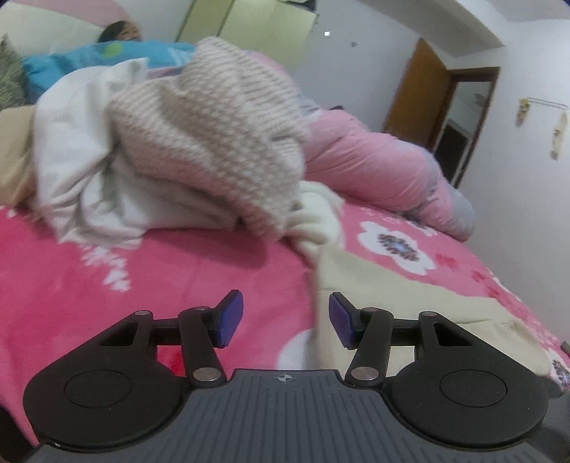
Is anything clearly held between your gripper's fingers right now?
No, nothing is clearly held between my gripper's fingers, though pale cloth lies just behind them.
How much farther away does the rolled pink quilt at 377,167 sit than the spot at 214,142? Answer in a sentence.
The range offset of the rolled pink quilt at 377,167 beyond the spot at 214,142 is 18.4 in.
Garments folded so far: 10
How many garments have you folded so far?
I have folded 10 garments so far.
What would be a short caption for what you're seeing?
Laundry piled on a pink bed
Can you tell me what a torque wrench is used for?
A torque wrench is used to tighten a nut or bolt to a specific torque.
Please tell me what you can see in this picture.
I see a bed with a pink floral cover, piled with pale clothes and blankets, with a partly open wooden door behind it and black gripper fingers in front.
